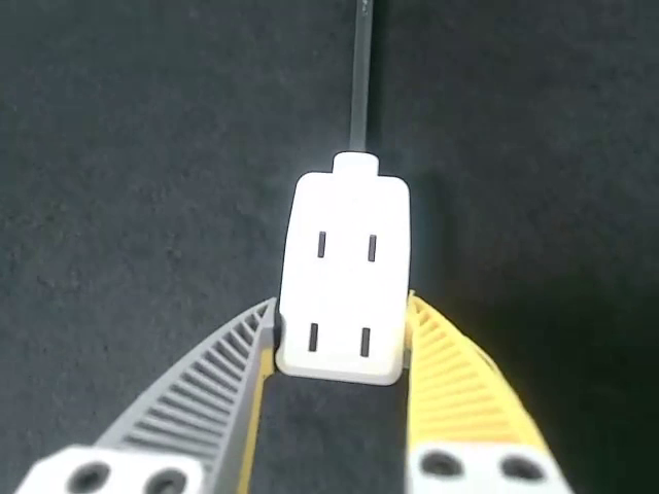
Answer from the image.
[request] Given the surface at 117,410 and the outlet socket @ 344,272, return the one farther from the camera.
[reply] surface at 117,410
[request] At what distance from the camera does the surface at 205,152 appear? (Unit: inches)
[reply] 5.2
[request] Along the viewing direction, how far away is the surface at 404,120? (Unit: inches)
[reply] 4.6
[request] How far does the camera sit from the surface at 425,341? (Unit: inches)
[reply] 3.9
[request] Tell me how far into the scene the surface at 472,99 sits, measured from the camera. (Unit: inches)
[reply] 4.5
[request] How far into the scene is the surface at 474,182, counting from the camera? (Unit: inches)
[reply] 4.5
